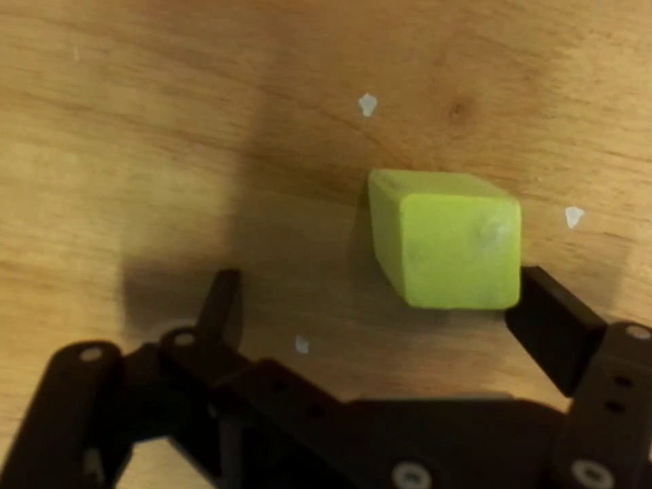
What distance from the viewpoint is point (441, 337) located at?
17.2cm

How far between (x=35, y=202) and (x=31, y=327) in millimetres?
42

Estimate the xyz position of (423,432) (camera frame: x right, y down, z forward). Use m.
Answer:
(0.017, 0.032, 0.087)

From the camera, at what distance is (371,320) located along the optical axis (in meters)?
0.168

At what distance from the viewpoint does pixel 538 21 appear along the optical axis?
0.476 ft

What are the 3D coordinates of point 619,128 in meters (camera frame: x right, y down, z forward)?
(0.088, -0.035, 0.157)

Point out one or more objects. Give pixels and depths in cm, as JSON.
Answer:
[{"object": "yellow block", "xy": [458, 244], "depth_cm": 12.0}]

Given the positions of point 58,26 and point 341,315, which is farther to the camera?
point 341,315

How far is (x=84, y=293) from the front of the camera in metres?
0.156

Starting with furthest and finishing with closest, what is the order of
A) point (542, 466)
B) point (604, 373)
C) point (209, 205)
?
point (209, 205) > point (604, 373) > point (542, 466)

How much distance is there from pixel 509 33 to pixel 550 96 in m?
0.022

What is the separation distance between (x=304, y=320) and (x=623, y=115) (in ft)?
0.379

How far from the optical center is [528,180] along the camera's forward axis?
0.159 m

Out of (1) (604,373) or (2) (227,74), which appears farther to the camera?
(2) (227,74)

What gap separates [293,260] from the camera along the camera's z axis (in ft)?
0.521

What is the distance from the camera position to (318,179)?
15.2 centimetres

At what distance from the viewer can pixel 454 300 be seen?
125 millimetres

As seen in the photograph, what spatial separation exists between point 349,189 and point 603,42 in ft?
0.272
